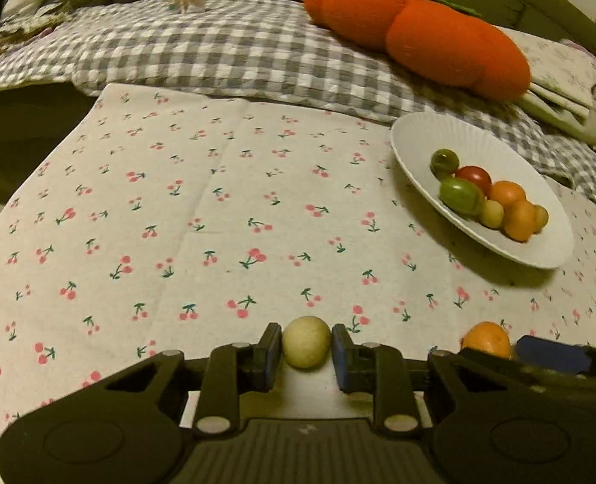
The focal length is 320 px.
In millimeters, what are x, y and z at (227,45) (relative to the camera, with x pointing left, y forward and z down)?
(84, 319, -232)

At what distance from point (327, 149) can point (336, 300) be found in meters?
0.157

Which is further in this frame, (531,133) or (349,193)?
(531,133)

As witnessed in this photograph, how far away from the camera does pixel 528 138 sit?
0.363 meters

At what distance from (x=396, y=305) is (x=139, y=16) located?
0.692 meters

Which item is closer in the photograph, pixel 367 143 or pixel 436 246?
pixel 436 246

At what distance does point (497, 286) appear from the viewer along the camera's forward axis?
0.713ft

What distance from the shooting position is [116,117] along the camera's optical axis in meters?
0.290

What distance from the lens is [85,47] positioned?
12.09 inches

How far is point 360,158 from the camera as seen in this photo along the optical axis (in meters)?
0.286

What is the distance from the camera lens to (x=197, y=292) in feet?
0.596

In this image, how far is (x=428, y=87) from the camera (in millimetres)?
351

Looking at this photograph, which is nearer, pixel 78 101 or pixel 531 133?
pixel 78 101

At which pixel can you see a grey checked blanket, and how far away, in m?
[234,54], 0.318 m

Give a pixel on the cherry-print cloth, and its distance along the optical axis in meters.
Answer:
[225,208], 0.228 meters

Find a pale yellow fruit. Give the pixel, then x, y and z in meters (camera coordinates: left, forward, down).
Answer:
(306, 342), at (-0.004, 0.143, 0.046)

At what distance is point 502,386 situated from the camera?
0.066 m

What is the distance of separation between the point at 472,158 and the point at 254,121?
0.790 feet

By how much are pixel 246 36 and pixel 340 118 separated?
15.7cm

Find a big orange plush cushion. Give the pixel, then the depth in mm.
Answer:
(418, 33), 286 mm

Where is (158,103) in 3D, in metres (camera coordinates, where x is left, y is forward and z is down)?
(0.157, 0.310, -0.157)
